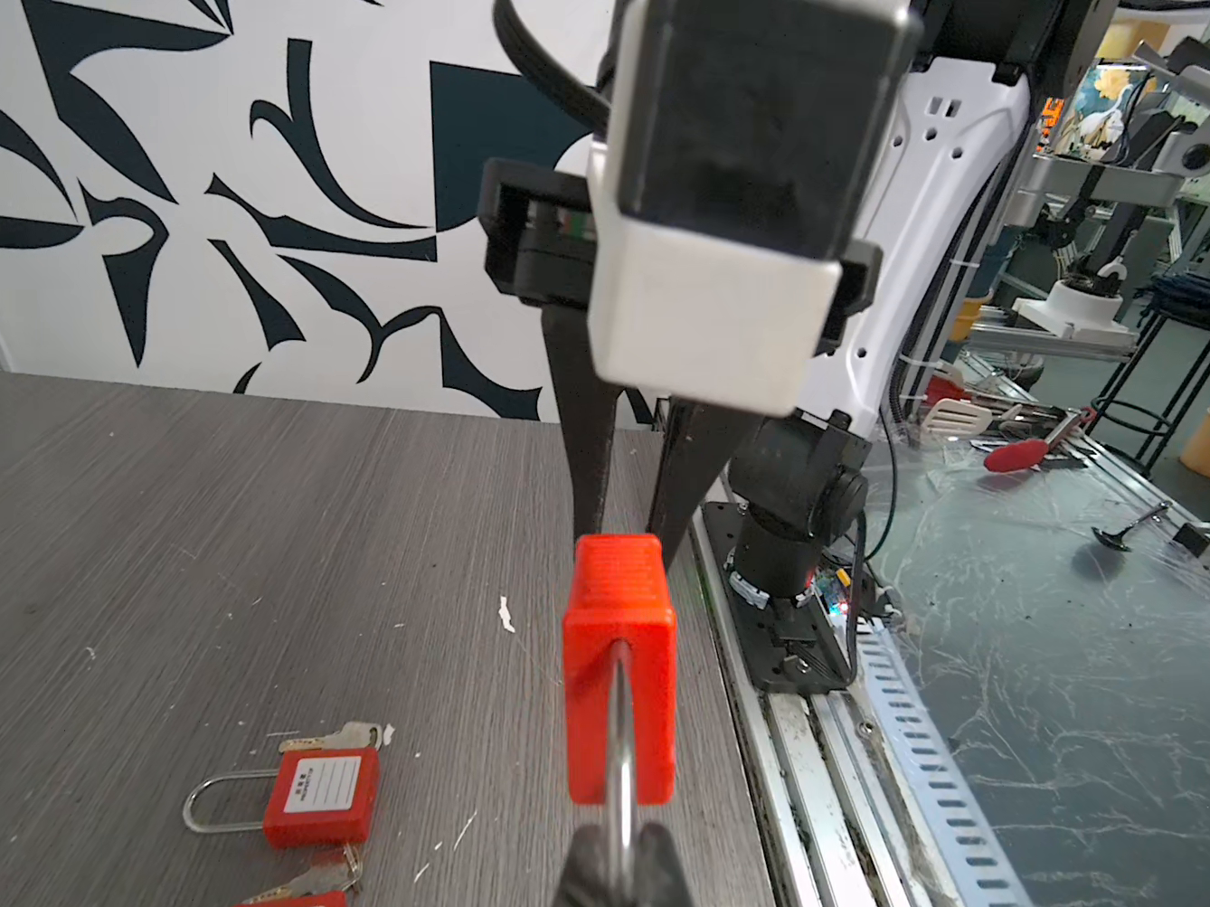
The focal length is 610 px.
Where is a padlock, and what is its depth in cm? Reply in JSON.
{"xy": [326, 781], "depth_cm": 30.3}
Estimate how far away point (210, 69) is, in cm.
53.2
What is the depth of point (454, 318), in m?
0.67
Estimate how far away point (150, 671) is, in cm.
36.2
